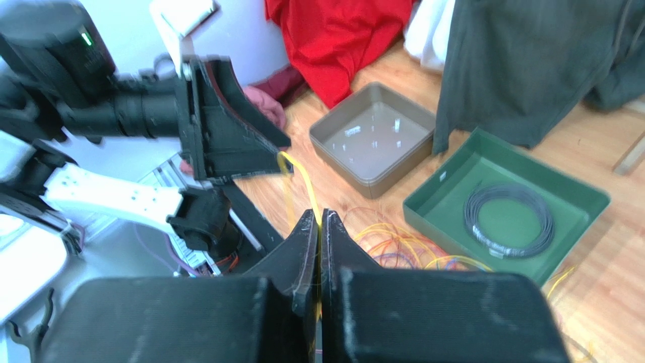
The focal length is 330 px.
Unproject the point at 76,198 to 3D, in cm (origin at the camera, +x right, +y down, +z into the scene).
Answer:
(-34.7, 2.6, 46.2)

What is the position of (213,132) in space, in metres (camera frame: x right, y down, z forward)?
(-0.090, -0.041, 0.278)

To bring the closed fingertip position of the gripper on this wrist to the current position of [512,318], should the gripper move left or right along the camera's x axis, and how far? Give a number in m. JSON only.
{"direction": "right", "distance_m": 0.019}

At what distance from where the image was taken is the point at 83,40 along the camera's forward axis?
0.802ft

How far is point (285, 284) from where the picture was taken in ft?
0.223

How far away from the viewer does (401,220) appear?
53.8 cm

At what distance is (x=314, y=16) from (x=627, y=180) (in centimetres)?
64.1

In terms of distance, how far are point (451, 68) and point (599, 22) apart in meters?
0.199

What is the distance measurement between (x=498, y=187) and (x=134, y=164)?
0.744 metres

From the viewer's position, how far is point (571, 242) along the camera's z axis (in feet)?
1.460

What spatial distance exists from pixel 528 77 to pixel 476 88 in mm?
72

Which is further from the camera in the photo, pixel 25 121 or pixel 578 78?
pixel 578 78

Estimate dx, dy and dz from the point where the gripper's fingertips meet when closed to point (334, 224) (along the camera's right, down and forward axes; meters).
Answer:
(0.006, -0.001, -0.031)

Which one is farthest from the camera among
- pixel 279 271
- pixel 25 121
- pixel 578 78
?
pixel 578 78

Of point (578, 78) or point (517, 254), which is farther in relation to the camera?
point (578, 78)

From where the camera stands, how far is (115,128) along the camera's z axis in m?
0.294

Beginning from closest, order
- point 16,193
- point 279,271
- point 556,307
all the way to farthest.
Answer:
point 279,271
point 556,307
point 16,193

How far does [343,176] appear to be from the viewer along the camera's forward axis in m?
0.600

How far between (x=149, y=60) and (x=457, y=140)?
612mm

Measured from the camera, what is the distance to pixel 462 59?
44.7cm

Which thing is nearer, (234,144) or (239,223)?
(234,144)

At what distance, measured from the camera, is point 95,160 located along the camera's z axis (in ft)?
2.251

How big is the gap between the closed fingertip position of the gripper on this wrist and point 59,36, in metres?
0.237

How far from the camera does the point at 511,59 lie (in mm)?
453

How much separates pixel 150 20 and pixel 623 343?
856 millimetres

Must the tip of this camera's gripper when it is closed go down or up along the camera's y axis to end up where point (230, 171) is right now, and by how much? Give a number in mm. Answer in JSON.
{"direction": "up", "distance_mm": 25}

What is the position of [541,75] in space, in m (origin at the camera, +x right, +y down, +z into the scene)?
(0.341, -0.159, 0.491)
